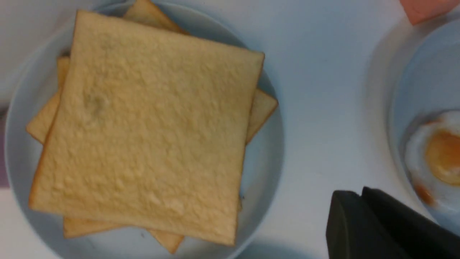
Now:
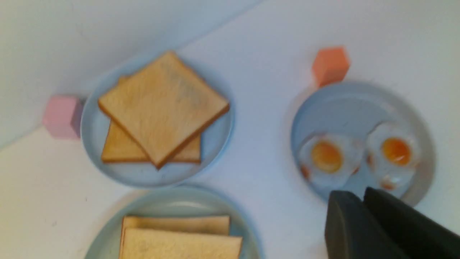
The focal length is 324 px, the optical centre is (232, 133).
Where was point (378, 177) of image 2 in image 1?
out of view
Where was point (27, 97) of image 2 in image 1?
out of view
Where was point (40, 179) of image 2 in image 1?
out of view
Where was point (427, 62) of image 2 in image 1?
out of view
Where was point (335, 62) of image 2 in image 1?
out of view
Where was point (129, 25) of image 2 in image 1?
out of view
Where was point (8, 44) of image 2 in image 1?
out of view
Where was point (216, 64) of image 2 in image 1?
out of view
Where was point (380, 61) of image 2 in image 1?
out of view
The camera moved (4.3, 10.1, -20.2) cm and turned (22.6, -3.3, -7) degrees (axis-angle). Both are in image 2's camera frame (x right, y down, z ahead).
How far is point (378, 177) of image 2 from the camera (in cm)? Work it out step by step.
Match in image 1: out of view, so can't triangulate
Depth by eye ~ 40.1 cm
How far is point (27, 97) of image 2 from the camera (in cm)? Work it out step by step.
Match in image 1: out of view, so can't triangulate
Depth by eye ~ 38.2 cm
